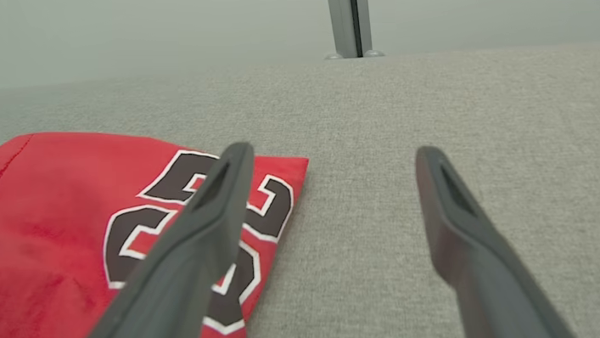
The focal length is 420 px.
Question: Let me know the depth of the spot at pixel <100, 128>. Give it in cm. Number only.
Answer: 37.0

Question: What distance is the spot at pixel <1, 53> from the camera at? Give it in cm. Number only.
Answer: 89.0

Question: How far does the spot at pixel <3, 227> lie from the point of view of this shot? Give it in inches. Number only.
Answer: 9.3

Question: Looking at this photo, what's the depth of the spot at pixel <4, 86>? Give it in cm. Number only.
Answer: 94.9

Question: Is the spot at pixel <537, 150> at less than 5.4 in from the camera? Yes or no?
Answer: No.

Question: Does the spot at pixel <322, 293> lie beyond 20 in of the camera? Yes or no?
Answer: No.

